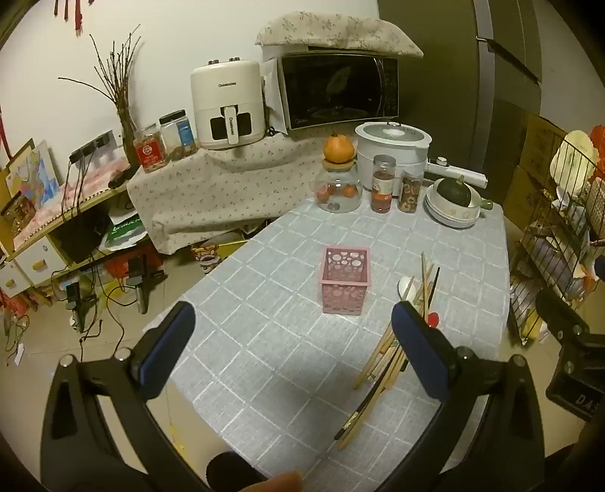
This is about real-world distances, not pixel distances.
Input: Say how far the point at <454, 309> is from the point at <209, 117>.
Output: The actual distance between the point at <454, 309> and the point at <209, 117> is close to 0.804m.
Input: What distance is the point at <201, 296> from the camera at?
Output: Along the camera's viewing axis, the point at <201, 296> is 0.447m out.
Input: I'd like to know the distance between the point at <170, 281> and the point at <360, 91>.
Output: Going straight from the point at <170, 281> to the point at <360, 91> covers 0.995m.
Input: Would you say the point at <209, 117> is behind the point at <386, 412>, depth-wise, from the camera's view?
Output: Yes
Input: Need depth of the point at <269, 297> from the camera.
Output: The picture puts the point at <269, 297> at a depth of 0.434m.
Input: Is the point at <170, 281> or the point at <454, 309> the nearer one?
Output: From the camera's viewpoint, the closer of the point at <170, 281> and the point at <454, 309> is the point at <454, 309>.
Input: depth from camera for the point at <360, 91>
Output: From the viewpoint of this photo, the point at <360, 91> is 0.636m away.
